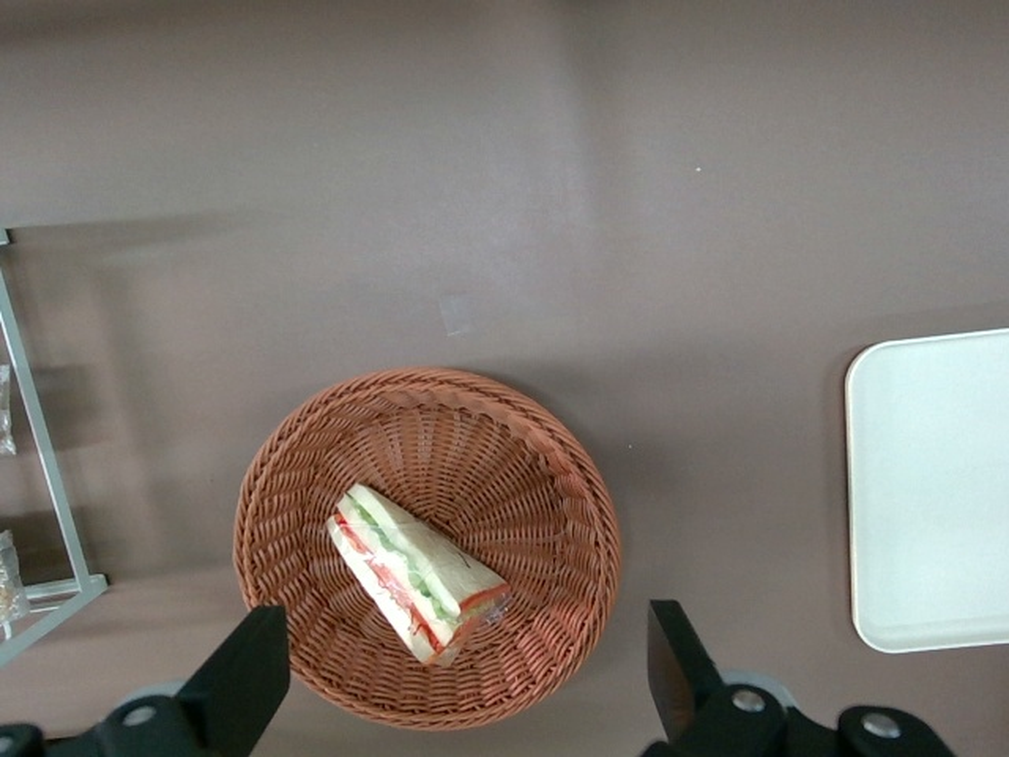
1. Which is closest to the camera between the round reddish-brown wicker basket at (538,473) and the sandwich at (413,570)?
the sandwich
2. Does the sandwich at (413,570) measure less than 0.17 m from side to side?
yes
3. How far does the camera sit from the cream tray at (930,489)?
approximately 49.5 cm
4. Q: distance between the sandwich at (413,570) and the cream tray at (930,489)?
approximately 41.9 cm
